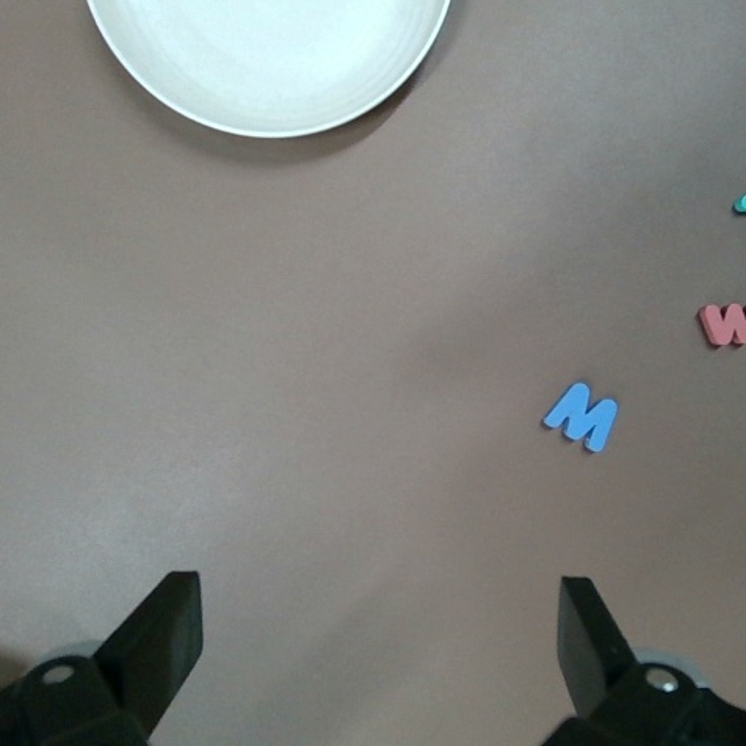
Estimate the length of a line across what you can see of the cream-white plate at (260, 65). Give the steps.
Physical size ≈ 15.4 cm
Edges: (124, 65), (416, 65)
Size in pixels = 416 - 124 = 292 px
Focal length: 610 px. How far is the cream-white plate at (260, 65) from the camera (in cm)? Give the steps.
Depth = focal length · physical size / size in pixels = 610 · 15.4 / 292 = 32.2 cm
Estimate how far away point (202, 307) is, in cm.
35.4
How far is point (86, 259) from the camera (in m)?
0.349
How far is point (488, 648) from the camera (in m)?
0.373
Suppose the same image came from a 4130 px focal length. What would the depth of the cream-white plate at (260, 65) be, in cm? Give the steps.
Depth = focal length · physical size / size in pixels = 4130 · 15.4 / 292 = 217.8 cm
